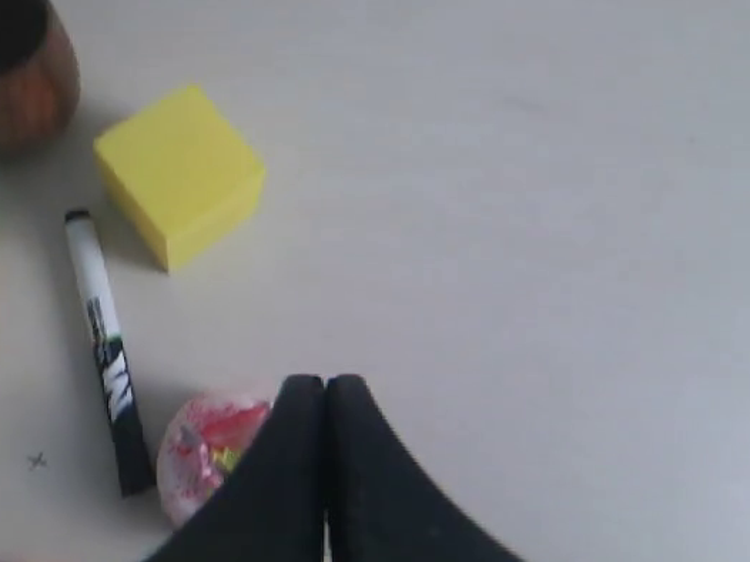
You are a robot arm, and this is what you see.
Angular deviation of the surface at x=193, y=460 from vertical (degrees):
57
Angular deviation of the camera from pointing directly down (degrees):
18
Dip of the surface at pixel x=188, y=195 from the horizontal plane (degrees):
2
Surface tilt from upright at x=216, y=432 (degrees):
71
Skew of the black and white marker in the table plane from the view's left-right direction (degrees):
72
